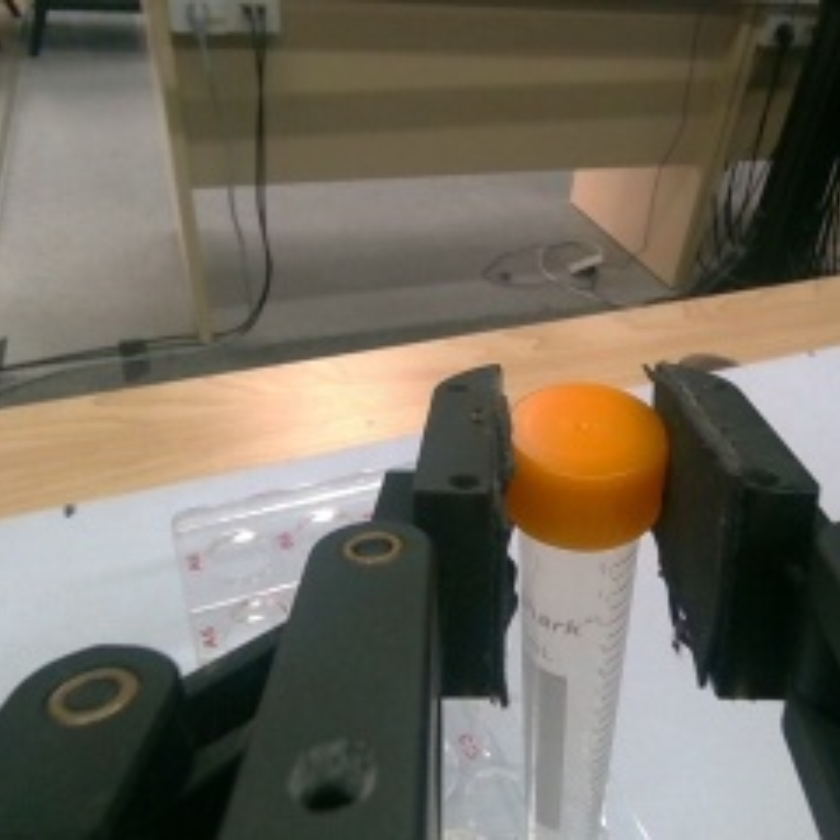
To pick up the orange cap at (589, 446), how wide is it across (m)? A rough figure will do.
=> Roughly 0.02 meters
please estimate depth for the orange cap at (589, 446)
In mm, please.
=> Roughly 93 millimeters
